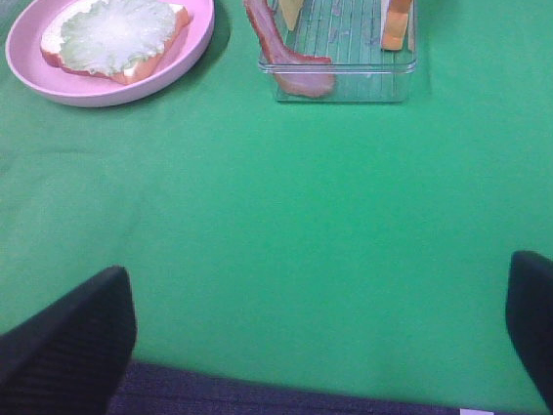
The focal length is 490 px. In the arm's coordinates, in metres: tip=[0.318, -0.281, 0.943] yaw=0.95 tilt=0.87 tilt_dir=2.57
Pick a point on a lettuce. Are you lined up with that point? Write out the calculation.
Lettuce: pixel (117, 29)
Spot straight below the gripper: (323, 382)
Error right in the picture ≈ -0.198 m
Error up in the picture ≈ 0.322 m
Picture right, in the arm's axes = (cos(yaw), sin(yaw)) = (cos(0.95), sin(0.95)) = (0.582, 0.813)
Picture up, in the arm's axes = (-sin(yaw), cos(yaw)) = (-0.813, 0.582)
Move = error right * picture right + error up * picture up = -0.198 * (0.582, 0.813) + 0.322 * (-0.813, 0.582) = (-0.377, 0.026) m
New position = tip + move = (0.318, -0.281) + (-0.377, 0.026) = (-0.059, -0.255) m
Length of the move = sqrt((-0.377)^2 + 0.026^2) = 0.378 m
Lined up (within 0.02 m)? 0.378 >= 0.02, so no
